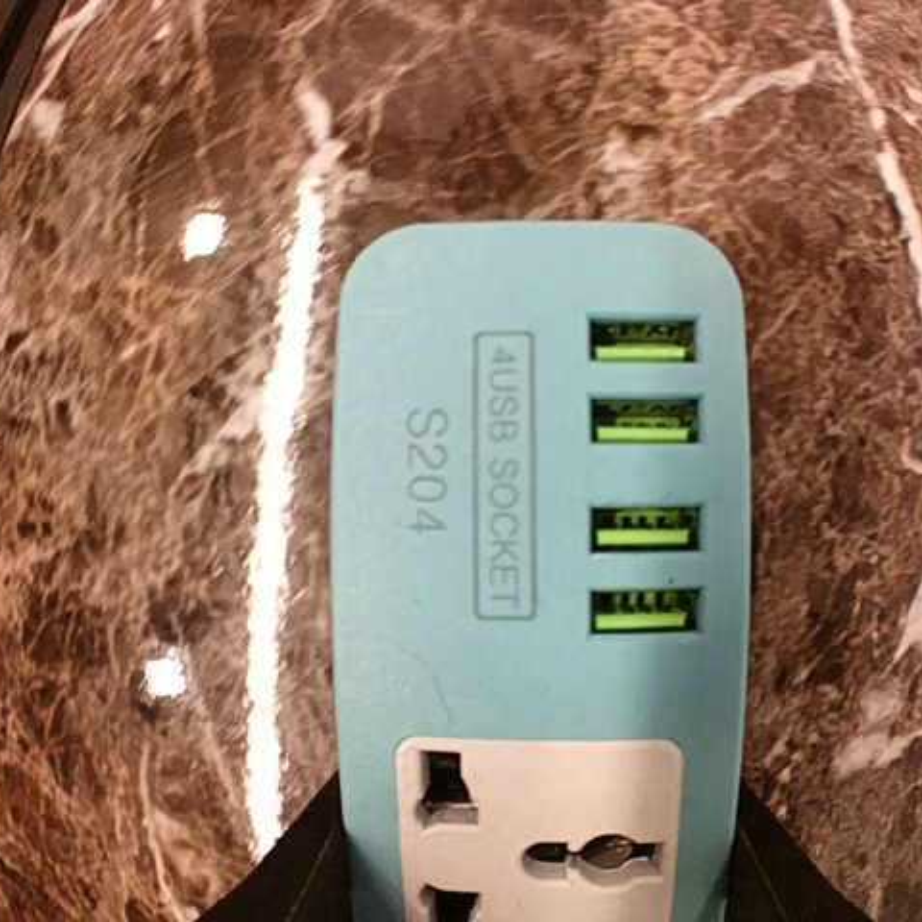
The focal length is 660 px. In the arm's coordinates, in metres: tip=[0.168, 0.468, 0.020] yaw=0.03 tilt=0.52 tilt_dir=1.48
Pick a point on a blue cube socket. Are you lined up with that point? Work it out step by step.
Blue cube socket: pixel (544, 446)
Going straight down, the gripper lands at: (539, 797)
Error right in the image: about 0.000 m
Error up in the image: about 0.052 m
Image right, in the arm's axes = (cos(yaw), sin(yaw)) = (cos(0.03), sin(0.03)) = (1.000, 0.030)
Image up, in the arm's axes = (-sin(yaw), cos(yaw)) = (-0.030, 1.000)
Move = error right * image right + error up * image up = 0.000 * (1.000, 0.030) + 0.052 * (-0.030, 1.000) = (-0.002, 0.052) m
Goal = tip + move = (0.168, 0.468) + (-0.002, 0.052) = (0.166, 0.520) m
Distance to move = sqrt((-0.002)^2 + 0.052^2) = 0.052 m
Lined up (within 0.02 m)? 0.052 >= 0.02, so no
